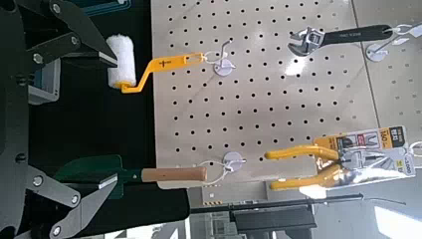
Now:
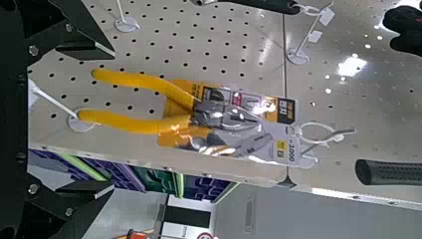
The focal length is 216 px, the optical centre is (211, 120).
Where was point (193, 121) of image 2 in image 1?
[342, 169]
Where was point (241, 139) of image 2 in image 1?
[373, 169]
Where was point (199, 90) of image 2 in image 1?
[334, 142]
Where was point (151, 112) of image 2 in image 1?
[274, 140]
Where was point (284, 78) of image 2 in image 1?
[368, 79]
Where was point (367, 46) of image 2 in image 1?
out of view
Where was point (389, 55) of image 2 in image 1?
out of view
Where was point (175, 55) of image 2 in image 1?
[273, 85]
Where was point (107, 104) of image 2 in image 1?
[241, 143]
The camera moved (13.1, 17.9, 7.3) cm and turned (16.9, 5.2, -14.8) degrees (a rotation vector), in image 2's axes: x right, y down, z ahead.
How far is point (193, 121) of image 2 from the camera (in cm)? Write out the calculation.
Same point in image 1: (342, 169)
Lens distortion: small
Without the rotation = (342, 169) rotated by (-16.9, -5.2, 14.8) degrees = (306, 272)
Disparity in y = 272 - 121 = 151 px
Pixels from centre = 272 - 120 = 152 px
Depth = (focal length * move down - pixels from centre * move ahead) / disparity = (216 * 17.9 - 152 * 7.3) / 151 = (3866.4 - 1109.6) / 151 = 2756.8 / 151 = 18.3 cm
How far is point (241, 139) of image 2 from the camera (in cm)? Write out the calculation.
Same point in image 1: (373, 169)
Lens distortion: small
Without the rotation = (373, 169) rotated by (-16.9, -5.2, 14.8) degrees = (338, 280)
Disparity in y = 280 - 139 = 141 px
Pixels from centre = 280 - 120 = 160 px
Depth = (focal length * move down - pixels from centre * move ahead) / disparity = (216 * 17.9 - 160 * 7.3) / 141 = (3866.4 - 1168) / 141 = 2698.4 / 141 = 19.1 cm
